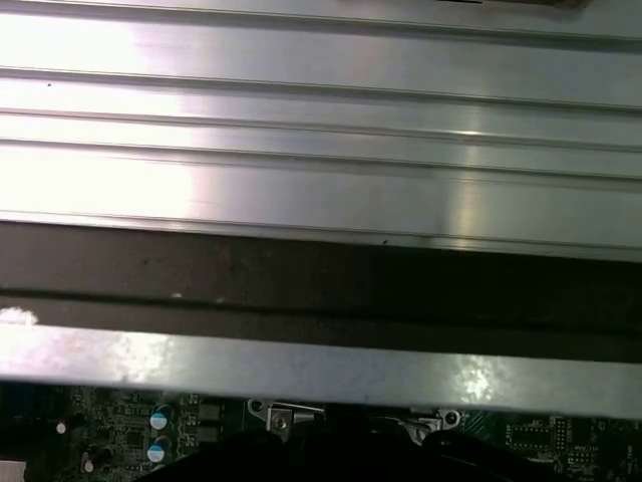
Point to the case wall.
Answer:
(321, 292)

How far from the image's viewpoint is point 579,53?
0.694 ft

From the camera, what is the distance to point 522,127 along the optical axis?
0.693 ft

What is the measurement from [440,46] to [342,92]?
5.9 centimetres

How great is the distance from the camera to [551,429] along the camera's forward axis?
19.5 centimetres

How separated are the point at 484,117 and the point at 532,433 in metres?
0.163

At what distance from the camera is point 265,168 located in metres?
0.212

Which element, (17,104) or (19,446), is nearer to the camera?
(19,446)

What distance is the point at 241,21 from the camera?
0.214 meters

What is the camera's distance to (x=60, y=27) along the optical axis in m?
0.214

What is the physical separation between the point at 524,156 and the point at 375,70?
3.59 inches

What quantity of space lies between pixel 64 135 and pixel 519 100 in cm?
24.5

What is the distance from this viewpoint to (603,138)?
0.684ft

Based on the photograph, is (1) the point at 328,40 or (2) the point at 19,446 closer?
(2) the point at 19,446

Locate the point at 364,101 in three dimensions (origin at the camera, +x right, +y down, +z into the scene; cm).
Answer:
(2.4, -7.8, 21.3)

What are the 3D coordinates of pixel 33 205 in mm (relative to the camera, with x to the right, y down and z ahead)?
(-153, -22, 211)

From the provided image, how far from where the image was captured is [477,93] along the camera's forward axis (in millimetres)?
213

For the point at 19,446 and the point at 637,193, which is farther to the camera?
the point at 637,193
